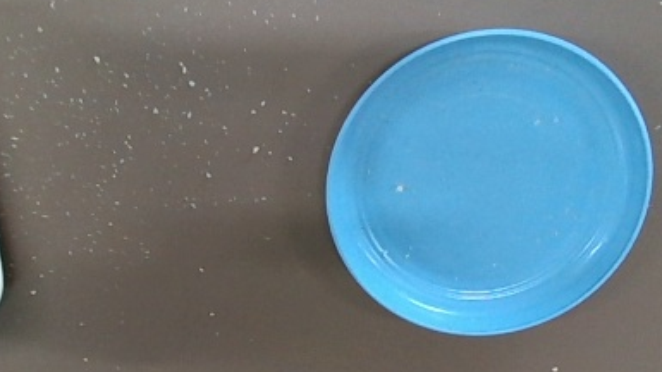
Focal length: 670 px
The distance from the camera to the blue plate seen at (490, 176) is 42.3 centimeters.
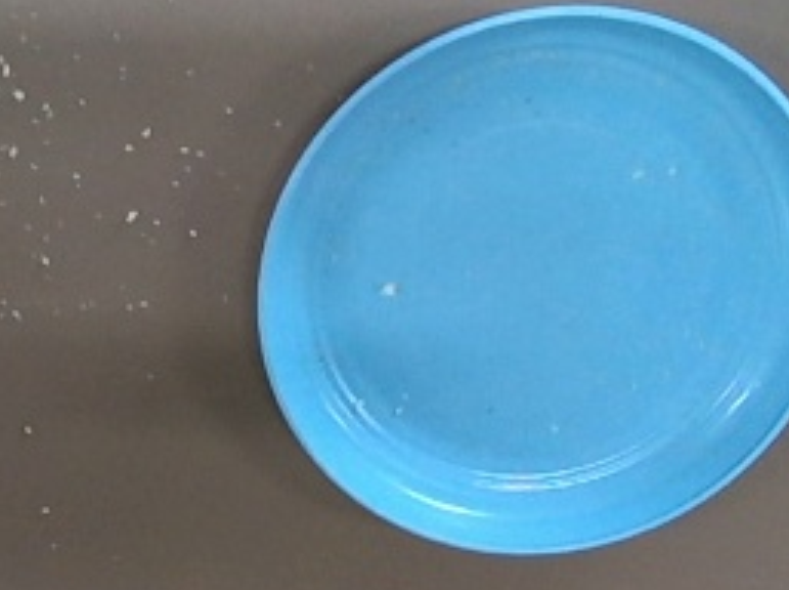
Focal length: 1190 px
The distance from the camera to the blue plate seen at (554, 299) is 42.6 centimeters.
